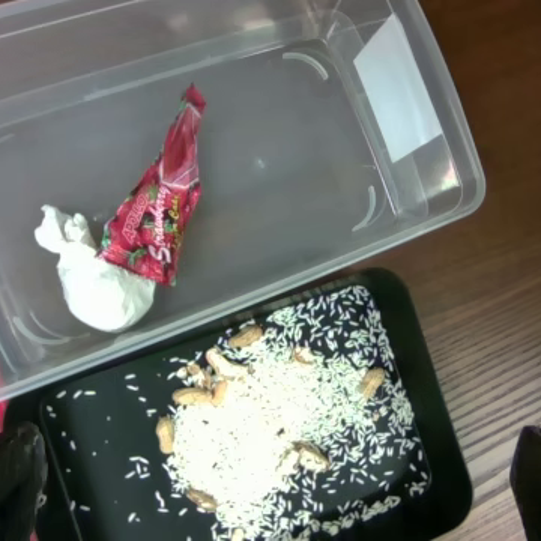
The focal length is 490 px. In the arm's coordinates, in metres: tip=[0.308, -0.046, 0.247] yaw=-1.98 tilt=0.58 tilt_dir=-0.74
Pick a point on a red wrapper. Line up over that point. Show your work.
Red wrapper: pixel (160, 212)
Spot straight below the gripper: (205, 359)
Offset right in the image ~ -0.033 m
Offset up in the image ~ 0.097 m
Image right, in the arm's axes = (cos(yaw), sin(yaw)) = (cos(-1.98), sin(-1.98)) = (-0.398, -0.917)
Image up, in the arm's axes = (-sin(yaw), cos(yaw)) = (0.917, -0.398)
Move = offset right * image right + offset up * image up = -0.033 * (-0.398, -0.917) + 0.097 * (0.917, -0.398) = (0.102, -0.008) m
New position = tip + move = (0.308, -0.046) + (0.102, -0.008) = (0.410, -0.054) m
Length of the move = sqrt(0.102**2 + (-0.008)**2) = 0.102 m
Already lined up (within 0.02 m)? 0.102 >= 0.02, so no
